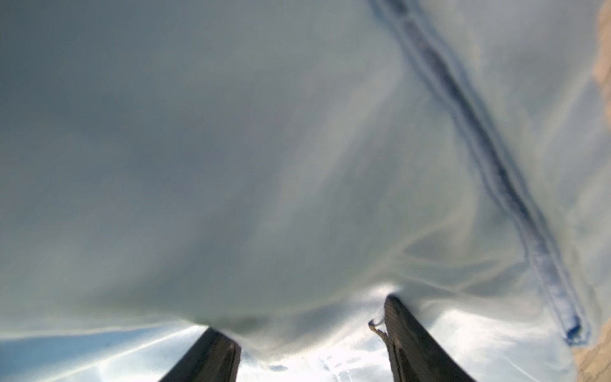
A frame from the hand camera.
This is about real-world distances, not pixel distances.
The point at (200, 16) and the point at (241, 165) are 4 cm apart.
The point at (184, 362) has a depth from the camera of 6 cm.
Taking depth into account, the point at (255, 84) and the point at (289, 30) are 2 cm apart.
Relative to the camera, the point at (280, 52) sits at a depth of 6 cm.
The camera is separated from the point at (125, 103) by 7 cm.
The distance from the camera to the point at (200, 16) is 6 cm.
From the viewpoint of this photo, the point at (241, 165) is 8 cm away.
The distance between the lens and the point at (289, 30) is 6 cm.
